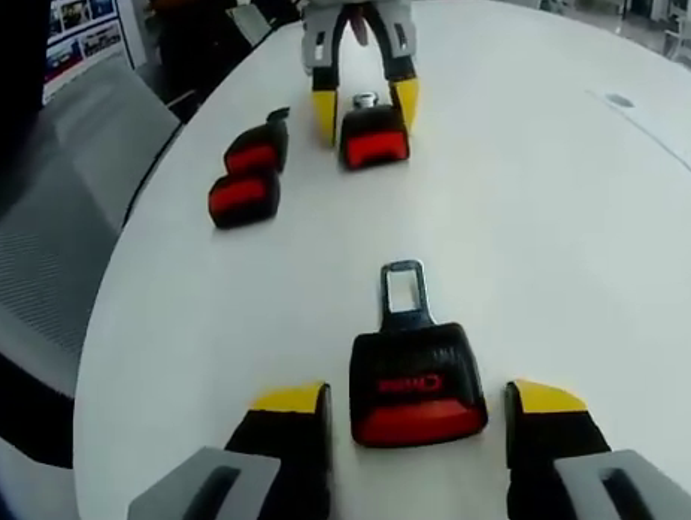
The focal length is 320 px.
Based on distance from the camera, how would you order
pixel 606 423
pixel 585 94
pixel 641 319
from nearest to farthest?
pixel 606 423
pixel 641 319
pixel 585 94

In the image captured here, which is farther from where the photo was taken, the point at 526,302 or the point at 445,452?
the point at 526,302

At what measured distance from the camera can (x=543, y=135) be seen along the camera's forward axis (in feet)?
0.753

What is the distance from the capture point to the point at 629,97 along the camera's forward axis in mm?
255

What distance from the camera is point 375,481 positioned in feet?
0.360

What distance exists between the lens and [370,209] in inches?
8.42

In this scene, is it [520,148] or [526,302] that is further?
[520,148]

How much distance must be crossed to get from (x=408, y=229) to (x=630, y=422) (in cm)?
17.0

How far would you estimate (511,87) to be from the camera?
305 mm

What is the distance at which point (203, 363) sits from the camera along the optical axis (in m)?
0.168

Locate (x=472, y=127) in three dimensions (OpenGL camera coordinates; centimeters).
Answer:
(11.4, 12.3, -25.7)

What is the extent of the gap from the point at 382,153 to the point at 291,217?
8.4cm

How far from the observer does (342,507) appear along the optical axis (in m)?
0.105

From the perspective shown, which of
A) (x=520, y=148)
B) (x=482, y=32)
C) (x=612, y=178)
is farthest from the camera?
(x=482, y=32)

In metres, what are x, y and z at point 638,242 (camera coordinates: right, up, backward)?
(0.186, 0.009, -0.138)

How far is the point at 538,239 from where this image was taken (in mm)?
163

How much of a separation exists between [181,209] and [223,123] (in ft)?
0.664

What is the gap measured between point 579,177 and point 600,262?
87 mm

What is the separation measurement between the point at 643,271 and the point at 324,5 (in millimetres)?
312

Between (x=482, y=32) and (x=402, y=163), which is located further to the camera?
(x=482, y=32)

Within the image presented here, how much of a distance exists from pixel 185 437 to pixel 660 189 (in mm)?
382

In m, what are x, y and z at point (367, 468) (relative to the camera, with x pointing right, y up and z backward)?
(0.005, -0.090, -0.114)

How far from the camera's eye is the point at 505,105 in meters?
0.276
